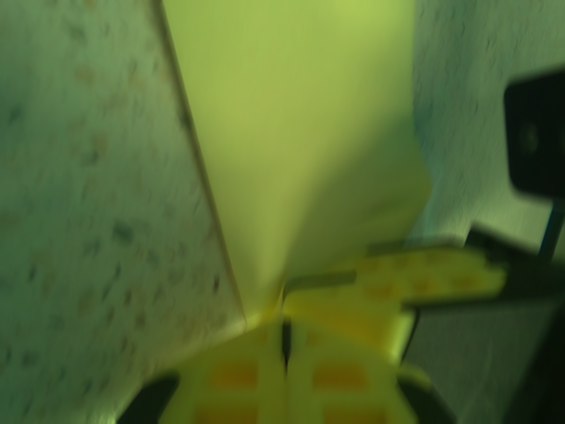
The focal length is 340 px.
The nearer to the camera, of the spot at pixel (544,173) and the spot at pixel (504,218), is the spot at pixel (544,173).
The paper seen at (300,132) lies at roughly 97mm from the camera.
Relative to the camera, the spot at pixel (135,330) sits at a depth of 77mm.
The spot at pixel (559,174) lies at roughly 105mm from the camera.
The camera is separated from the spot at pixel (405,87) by 129mm.
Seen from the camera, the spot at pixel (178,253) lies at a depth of 80mm.
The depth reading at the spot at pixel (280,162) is 94mm.
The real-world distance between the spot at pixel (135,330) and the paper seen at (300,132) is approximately 65mm.
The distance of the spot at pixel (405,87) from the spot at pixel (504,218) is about 230mm.
